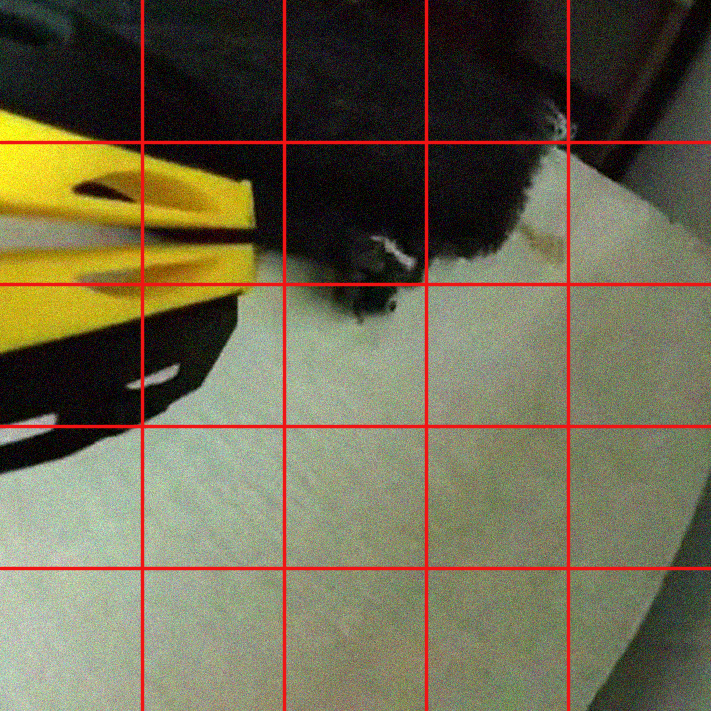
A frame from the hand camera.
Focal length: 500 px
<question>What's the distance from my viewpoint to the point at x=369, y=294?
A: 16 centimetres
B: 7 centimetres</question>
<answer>A</answer>
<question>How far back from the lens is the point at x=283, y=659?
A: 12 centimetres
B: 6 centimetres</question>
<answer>A</answer>
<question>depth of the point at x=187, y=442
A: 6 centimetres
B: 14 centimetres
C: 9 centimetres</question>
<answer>B</answer>
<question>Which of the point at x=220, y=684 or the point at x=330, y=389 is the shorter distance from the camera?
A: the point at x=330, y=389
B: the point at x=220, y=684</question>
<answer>B</answer>
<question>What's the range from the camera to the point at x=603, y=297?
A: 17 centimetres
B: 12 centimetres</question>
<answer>A</answer>
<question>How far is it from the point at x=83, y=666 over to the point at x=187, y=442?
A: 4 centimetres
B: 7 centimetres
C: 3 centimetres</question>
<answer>B</answer>
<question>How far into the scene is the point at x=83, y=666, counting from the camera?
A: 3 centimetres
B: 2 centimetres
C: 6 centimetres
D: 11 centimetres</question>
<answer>D</answer>
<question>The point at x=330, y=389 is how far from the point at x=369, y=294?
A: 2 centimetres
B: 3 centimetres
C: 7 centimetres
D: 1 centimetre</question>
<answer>B</answer>
